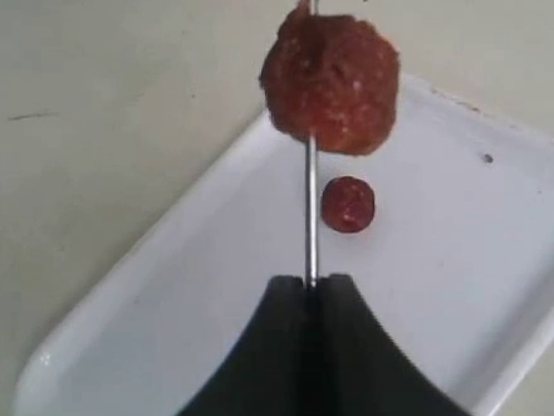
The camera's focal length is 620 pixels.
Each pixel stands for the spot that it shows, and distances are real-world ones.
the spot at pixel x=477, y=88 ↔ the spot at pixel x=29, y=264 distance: 280 millimetres.
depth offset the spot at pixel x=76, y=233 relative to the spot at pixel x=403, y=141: 79 millimetres.
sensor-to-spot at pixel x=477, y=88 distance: 304 millimetres.
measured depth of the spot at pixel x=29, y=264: 388 millimetres.
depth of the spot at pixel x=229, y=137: 368 millimetres.
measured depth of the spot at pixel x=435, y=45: 330 millimetres.
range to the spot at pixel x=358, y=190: 278 millimetres.
